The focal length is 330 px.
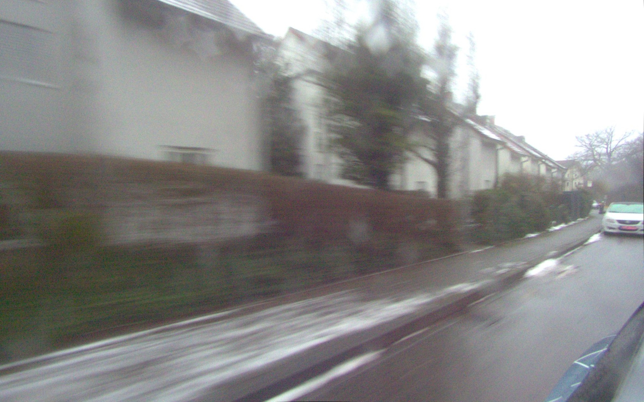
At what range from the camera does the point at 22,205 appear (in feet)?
9.36

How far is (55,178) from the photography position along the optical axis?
295 centimetres

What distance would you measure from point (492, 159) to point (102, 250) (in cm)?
2277

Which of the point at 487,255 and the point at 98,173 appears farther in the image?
the point at 487,255

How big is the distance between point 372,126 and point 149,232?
5.76 metres

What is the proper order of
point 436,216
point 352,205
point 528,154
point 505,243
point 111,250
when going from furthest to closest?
1. point 528,154
2. point 505,243
3. point 436,216
4. point 352,205
5. point 111,250

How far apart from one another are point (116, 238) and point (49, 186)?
0.73 meters

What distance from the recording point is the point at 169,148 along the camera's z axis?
22.5 ft

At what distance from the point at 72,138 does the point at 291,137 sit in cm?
933

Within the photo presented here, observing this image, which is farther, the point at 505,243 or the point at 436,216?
the point at 505,243

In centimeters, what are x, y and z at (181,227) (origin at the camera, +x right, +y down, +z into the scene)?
(-150, 32, 368)

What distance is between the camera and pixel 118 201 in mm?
3383

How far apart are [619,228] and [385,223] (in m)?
14.2

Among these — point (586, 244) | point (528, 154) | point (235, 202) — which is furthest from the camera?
point (528, 154)

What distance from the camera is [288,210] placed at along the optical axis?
188 inches

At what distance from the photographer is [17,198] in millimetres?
2847

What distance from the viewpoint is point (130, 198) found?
343 cm

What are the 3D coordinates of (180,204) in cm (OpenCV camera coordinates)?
(-154, 8, 373)

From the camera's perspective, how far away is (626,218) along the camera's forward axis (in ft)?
46.7

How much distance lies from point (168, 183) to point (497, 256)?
23.5 feet

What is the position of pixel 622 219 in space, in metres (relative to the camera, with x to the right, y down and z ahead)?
(13.11, 0.91, 14.32)

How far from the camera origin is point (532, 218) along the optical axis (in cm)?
1249

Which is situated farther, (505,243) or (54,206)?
(505,243)
